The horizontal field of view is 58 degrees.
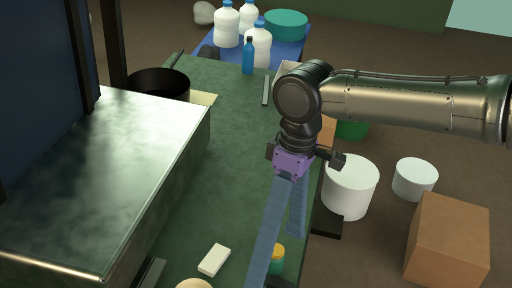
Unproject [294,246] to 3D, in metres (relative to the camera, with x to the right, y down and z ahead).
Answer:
(0.139, 0.370, 1.671)

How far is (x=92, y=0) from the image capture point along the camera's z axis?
18.377 feet

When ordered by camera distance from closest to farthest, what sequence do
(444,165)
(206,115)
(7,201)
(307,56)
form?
(7,201)
(206,115)
(444,165)
(307,56)

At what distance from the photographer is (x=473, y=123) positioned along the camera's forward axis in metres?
0.579

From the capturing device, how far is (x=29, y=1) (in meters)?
1.428

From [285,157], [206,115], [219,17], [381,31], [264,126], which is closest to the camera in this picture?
[285,157]

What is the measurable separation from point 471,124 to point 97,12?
5.398 metres

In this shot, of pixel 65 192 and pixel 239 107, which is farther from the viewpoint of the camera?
pixel 239 107

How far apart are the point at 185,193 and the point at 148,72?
0.817 metres

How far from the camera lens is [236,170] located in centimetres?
197.9

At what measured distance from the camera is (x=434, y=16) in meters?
5.472

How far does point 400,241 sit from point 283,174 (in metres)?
2.322

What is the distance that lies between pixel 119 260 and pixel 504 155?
3363mm

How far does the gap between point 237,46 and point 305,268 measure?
5.199 ft

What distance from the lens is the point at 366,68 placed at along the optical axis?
4726 millimetres

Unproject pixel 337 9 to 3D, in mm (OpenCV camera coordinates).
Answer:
(1002, -1654, 5697)

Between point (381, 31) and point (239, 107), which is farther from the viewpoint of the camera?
point (381, 31)

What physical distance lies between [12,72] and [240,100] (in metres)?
1.207

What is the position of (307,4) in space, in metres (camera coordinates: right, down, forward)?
(0.639, -1.731, 5.749)

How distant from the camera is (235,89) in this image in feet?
8.237

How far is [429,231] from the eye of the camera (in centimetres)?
256.5

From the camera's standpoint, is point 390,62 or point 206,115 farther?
point 390,62

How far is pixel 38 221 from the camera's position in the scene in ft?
4.639
